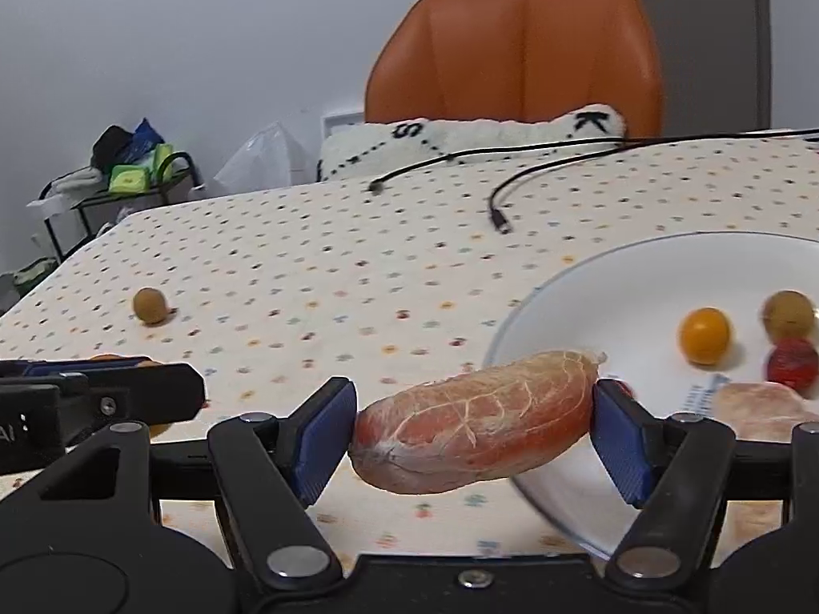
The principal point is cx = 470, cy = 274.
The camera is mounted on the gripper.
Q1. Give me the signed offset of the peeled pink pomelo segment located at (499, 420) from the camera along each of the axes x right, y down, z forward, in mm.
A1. (5, 37, 122)

